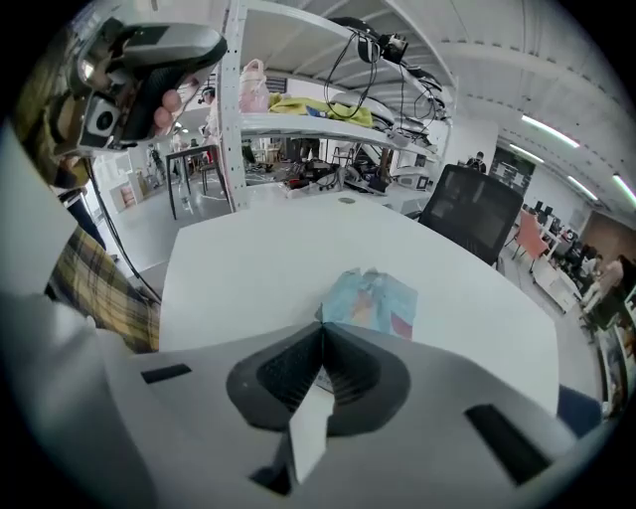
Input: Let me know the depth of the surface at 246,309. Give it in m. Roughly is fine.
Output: 0.18 m or so.
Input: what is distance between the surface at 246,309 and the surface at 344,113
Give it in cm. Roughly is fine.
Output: I get 76 cm.
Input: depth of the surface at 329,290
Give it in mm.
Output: Estimated at 212 mm.
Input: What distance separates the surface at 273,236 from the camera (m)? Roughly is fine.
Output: Maybe 0.31 m.
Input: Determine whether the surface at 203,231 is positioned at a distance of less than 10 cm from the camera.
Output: no
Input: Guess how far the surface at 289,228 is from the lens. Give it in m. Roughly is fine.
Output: 0.34 m, roughly.
